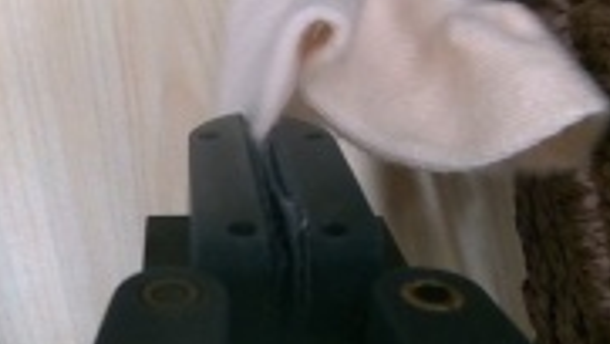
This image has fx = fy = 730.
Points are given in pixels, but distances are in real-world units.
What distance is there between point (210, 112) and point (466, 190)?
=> Close to 7.1 centimeters.
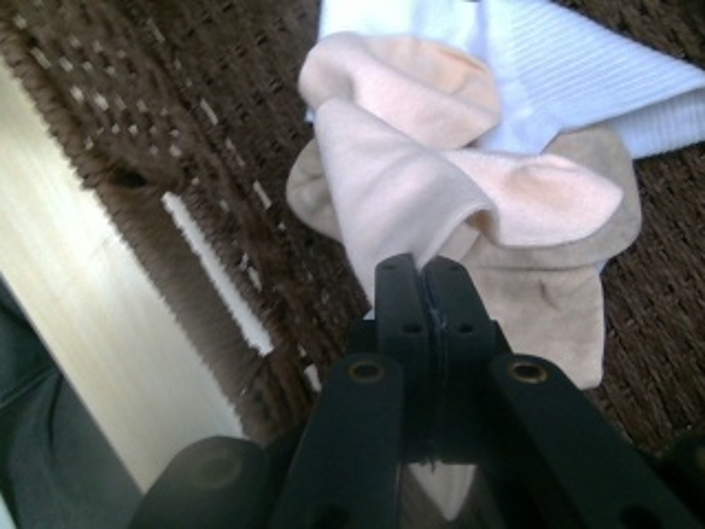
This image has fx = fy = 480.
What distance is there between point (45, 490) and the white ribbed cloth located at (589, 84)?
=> Close to 47.7 centimeters.
